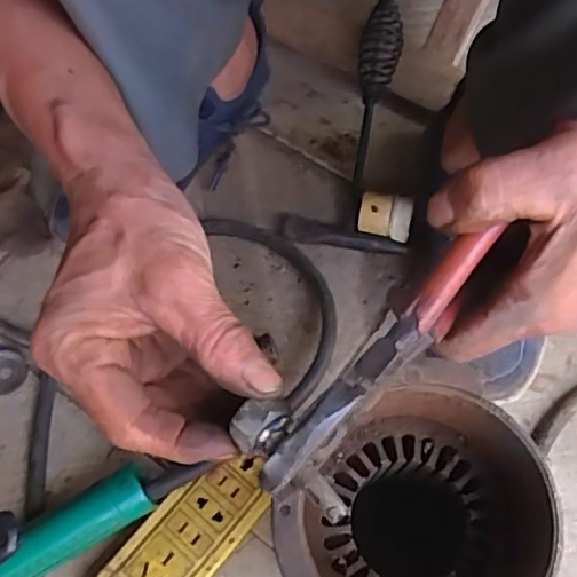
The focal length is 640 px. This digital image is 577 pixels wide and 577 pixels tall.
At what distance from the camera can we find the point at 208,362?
0.256 metres

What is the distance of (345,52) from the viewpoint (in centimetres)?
66.4

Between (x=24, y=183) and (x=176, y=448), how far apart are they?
16.37 inches

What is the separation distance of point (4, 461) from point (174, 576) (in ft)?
0.543

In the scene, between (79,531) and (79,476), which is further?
(79,476)

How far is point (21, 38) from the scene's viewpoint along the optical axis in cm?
30.2

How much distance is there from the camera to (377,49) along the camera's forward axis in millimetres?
607

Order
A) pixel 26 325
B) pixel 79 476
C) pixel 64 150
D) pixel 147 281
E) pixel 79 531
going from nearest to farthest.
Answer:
pixel 147 281 < pixel 64 150 < pixel 79 531 < pixel 79 476 < pixel 26 325

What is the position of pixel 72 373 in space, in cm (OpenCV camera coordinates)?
(-8.2, 3.3, 24.9)

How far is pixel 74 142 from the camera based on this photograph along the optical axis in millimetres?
283

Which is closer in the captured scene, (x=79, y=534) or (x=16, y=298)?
(x=79, y=534)

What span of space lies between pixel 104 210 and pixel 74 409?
0.969 ft

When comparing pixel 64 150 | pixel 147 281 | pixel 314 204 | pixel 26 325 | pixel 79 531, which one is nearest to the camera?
pixel 147 281

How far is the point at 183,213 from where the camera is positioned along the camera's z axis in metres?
0.273

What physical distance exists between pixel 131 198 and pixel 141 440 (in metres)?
0.098

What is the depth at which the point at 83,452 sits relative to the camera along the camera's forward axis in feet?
1.652

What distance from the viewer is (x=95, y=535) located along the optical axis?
0.438 m

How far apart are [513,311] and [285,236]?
0.325 meters

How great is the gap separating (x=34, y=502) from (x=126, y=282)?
0.975 feet

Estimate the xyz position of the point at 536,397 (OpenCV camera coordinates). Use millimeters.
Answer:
(206, 91, 524)

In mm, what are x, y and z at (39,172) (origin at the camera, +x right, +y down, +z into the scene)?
(-227, -106, 602)

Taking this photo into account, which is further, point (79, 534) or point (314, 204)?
point (314, 204)

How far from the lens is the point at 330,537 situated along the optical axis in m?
0.348
